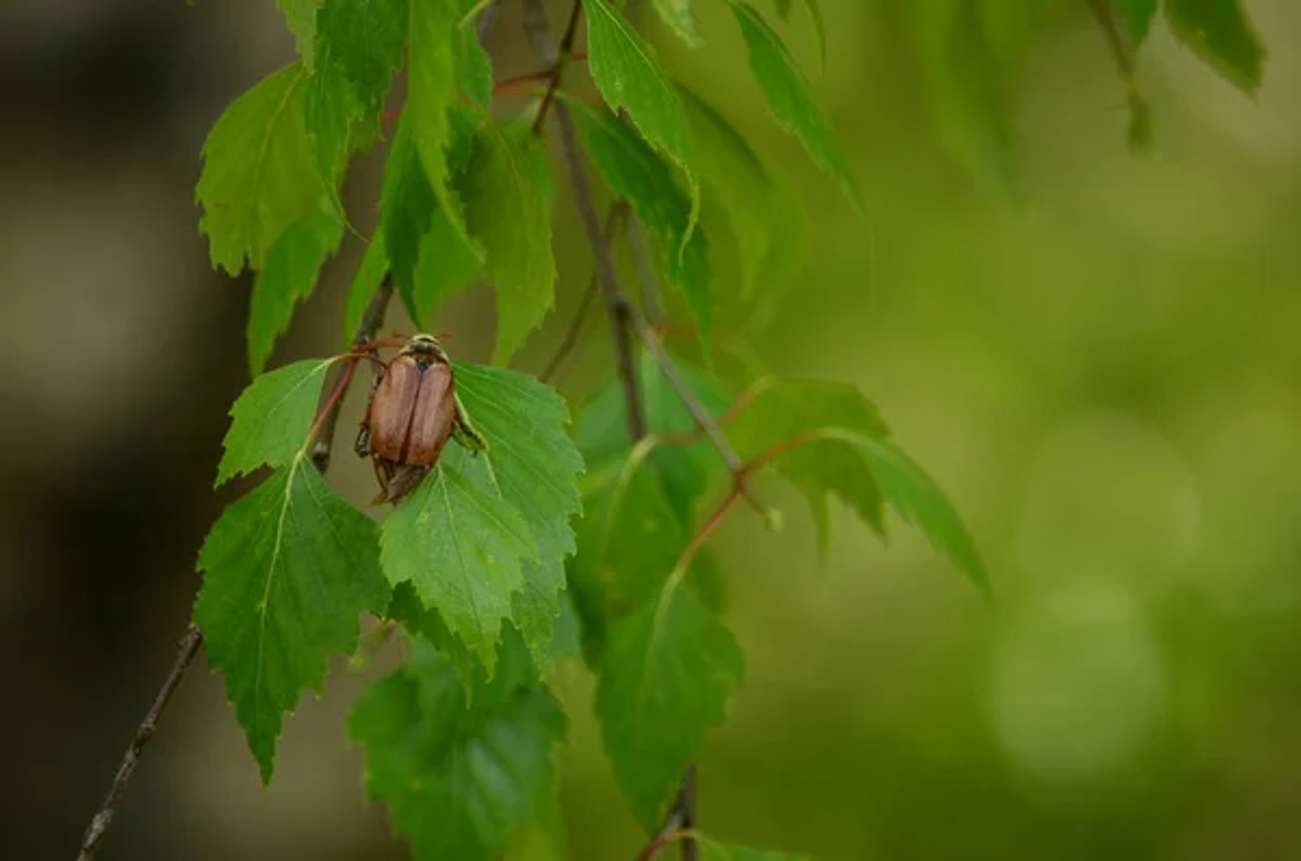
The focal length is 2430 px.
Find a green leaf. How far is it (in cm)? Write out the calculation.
Pixel: (282, 595)
Endpoints: (265, 781), (313, 469)
Size in pixels = √((313 − 265)² + (781 − 469)²) = 316 px
True size ≈ 5.1 cm
Distance from the camera = focal length × true size ÷ size in pixels = 2430 × 5.1 ÷ 316 = 39.2 cm
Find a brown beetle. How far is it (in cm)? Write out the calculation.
Pixel: (413, 417)
Endpoints: (391, 502), (432, 337)
Size in pixels = √((432 − 391)² + (502 − 337)²) = 170 px
True size ≈ 2.6 cm
Distance from the camera = focal length × true size ÷ size in pixels = 2430 × 2.6 ÷ 170 = 37.2 cm
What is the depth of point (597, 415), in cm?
58.8
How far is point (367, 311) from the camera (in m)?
0.435
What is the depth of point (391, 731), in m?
0.513
